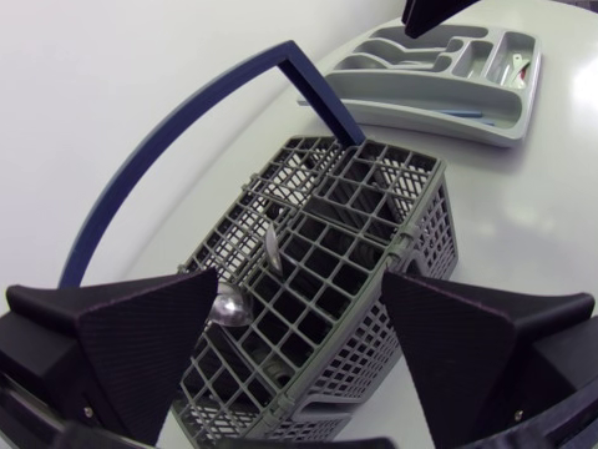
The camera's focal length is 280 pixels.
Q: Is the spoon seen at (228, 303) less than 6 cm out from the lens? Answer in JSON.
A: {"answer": false}
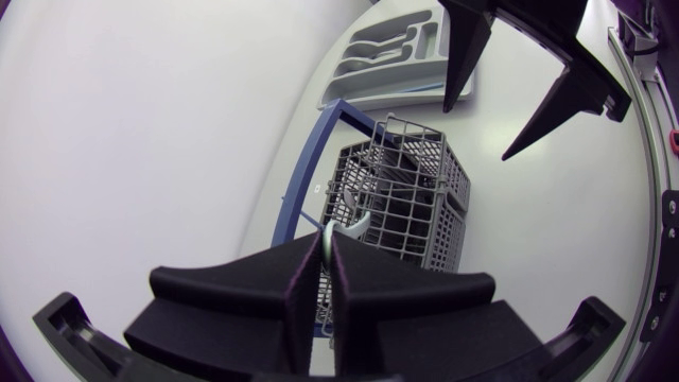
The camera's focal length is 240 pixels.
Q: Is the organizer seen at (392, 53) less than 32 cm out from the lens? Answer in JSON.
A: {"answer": false}
